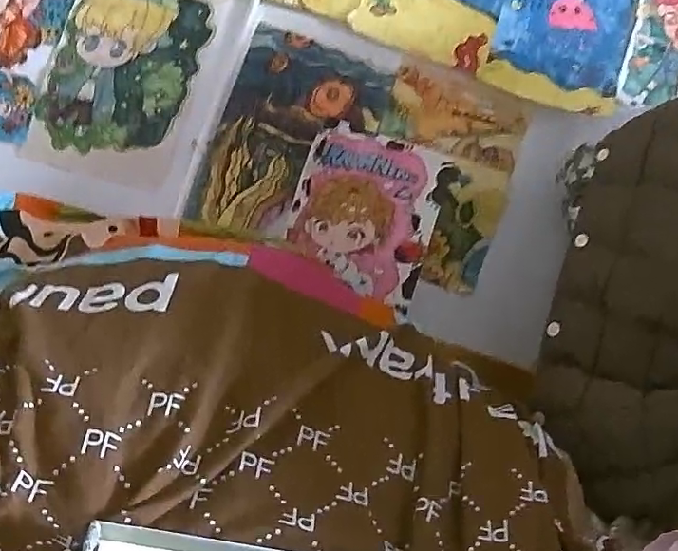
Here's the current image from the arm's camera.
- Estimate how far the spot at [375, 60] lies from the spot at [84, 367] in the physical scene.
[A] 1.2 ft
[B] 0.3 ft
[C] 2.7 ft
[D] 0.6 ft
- C
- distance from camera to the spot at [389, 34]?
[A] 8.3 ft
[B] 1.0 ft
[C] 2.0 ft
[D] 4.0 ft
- D
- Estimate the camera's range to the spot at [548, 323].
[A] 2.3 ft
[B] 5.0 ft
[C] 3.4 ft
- C
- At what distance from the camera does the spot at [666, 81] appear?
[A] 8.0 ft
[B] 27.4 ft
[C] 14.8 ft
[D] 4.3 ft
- D
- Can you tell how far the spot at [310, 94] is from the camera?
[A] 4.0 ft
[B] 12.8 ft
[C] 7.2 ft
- A
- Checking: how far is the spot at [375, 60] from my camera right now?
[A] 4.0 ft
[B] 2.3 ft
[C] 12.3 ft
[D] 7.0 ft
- A
